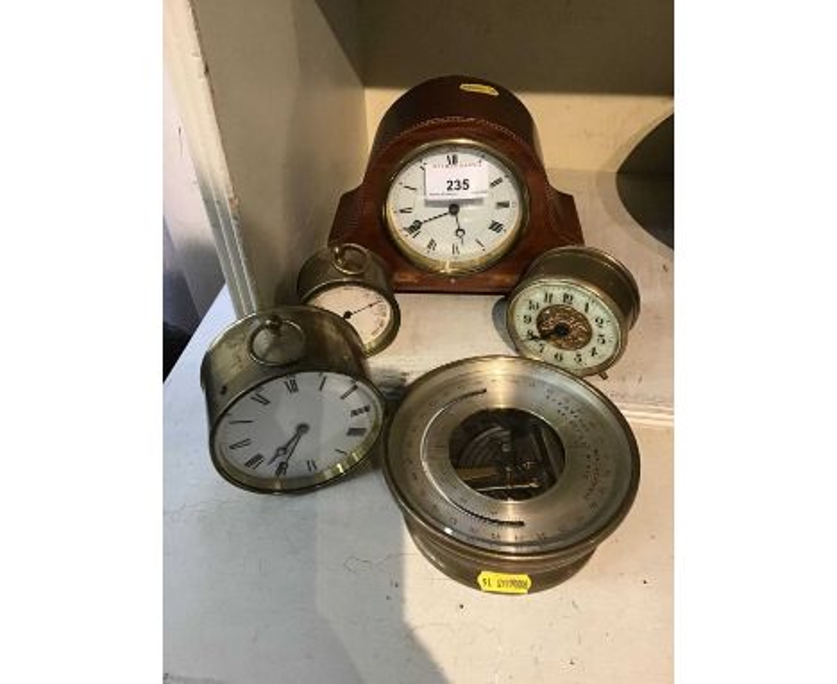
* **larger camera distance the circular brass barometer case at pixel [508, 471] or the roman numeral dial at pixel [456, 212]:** the roman numeral dial
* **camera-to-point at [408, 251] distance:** 87.6cm
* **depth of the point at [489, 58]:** 97.6cm
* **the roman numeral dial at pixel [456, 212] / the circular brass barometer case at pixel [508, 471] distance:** 22.3cm
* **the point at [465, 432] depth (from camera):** 74.8cm
